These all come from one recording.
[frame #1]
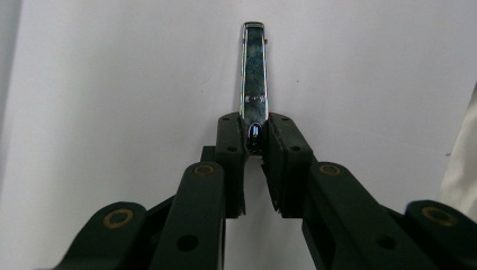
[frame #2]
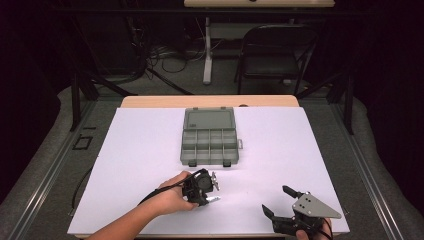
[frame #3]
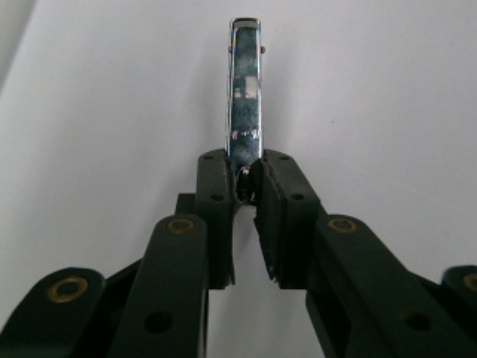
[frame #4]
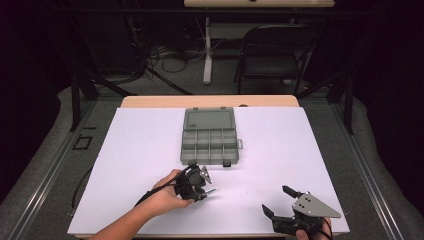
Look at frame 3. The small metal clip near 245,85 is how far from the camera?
93 millimetres
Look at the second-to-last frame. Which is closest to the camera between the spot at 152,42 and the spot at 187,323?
the spot at 187,323
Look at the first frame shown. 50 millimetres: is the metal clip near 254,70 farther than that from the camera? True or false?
true
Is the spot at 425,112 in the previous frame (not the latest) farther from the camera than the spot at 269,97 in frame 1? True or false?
true
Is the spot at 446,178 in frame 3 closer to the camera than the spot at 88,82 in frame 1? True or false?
false
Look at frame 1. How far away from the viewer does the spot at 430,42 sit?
108 millimetres
